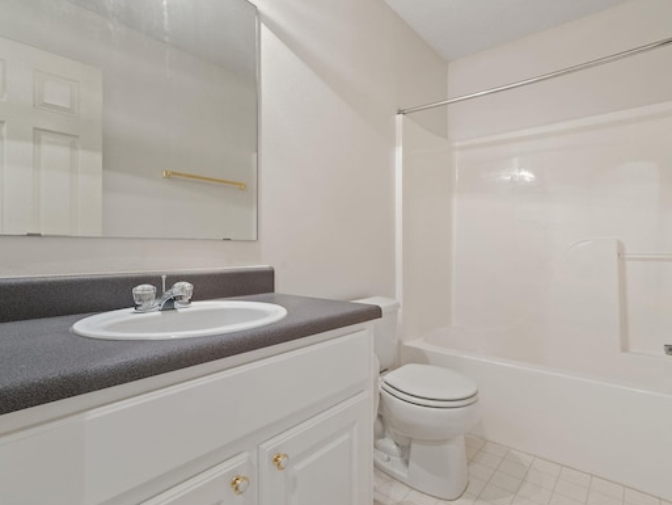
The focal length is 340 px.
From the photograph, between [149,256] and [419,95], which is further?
[419,95]

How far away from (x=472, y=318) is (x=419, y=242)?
2.40 feet

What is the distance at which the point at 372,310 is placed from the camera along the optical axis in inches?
39.6

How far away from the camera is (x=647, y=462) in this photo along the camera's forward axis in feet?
4.47

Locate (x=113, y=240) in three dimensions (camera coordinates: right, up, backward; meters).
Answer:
(-0.63, 0.04, -1.03)

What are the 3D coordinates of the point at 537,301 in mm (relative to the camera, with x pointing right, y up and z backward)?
(1332, -317, -2167)

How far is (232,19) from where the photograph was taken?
4.19 feet

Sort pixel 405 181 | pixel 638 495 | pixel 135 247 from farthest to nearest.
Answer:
pixel 405 181, pixel 638 495, pixel 135 247

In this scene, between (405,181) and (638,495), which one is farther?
(405,181)

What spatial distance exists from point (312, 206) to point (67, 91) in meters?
0.89

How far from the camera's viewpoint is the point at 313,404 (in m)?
0.85

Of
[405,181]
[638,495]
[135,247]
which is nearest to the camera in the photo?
[135,247]

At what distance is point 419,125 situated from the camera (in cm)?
224

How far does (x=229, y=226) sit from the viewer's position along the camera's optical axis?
1.28 metres

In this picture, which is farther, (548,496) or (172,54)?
(548,496)

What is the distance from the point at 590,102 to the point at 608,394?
1688mm

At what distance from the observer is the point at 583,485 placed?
4.69ft

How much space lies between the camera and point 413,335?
2130 mm

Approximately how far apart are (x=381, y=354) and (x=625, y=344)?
1.45 meters

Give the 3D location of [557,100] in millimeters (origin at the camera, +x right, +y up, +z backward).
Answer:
(1442, 987, -2111)

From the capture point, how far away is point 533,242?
7.21 feet

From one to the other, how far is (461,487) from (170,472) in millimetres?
1314

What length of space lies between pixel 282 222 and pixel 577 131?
193cm
